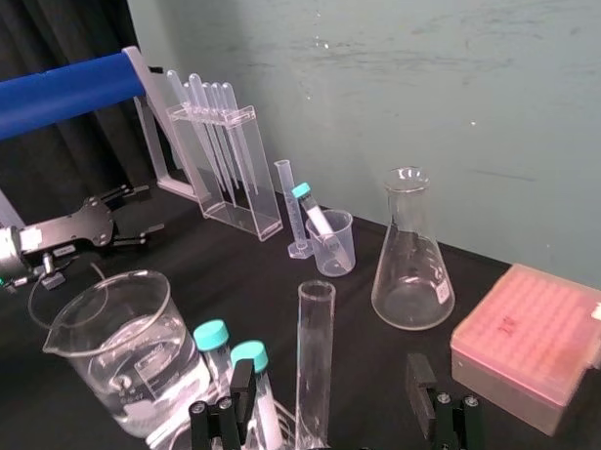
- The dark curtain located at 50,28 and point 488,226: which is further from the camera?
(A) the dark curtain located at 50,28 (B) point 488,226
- (A)
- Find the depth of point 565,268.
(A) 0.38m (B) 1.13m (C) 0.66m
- (C)
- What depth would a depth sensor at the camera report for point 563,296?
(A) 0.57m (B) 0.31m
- (B)
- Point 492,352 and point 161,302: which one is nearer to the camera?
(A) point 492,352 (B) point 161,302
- (A)
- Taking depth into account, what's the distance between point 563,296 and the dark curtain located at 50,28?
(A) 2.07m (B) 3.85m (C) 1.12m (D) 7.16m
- (C)
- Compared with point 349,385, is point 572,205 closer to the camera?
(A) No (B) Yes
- (A)
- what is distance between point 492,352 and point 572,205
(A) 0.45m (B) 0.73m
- (A)
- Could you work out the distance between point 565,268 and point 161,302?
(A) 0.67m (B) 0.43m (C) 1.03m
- (A)
